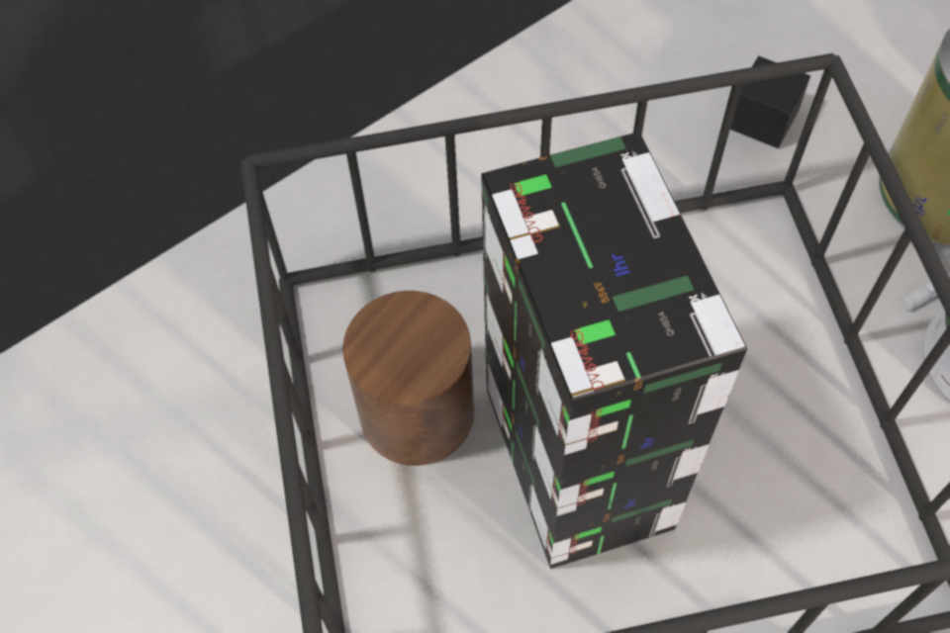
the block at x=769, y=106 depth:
24.6 inches
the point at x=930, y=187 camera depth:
22.9 inches
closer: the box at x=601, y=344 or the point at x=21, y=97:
The box at x=601, y=344
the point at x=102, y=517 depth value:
21.5 inches
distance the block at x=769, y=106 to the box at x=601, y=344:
11.8 inches
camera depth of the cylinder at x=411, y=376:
19.8 inches
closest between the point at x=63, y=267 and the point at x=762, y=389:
The point at x=762, y=389
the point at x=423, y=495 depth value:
21.7 inches
